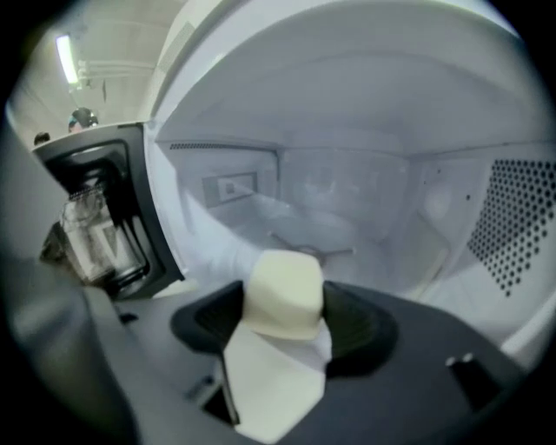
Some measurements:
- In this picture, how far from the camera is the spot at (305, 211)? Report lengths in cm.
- The spot at (305, 211) lies at roughly 32.4 centimeters from the camera.
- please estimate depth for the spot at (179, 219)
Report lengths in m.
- From the lens, the spot at (179, 219) is about 0.156 meters away.
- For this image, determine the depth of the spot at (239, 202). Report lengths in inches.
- The distance between the lens and the spot at (239, 202) is 10.6 inches.
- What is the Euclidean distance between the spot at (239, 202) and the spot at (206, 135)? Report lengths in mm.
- Going straight from the spot at (239, 202) to the spot at (206, 135) covers 148 millimeters.
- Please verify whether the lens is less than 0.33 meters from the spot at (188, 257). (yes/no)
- Yes
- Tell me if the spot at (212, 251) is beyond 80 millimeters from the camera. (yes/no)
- Yes
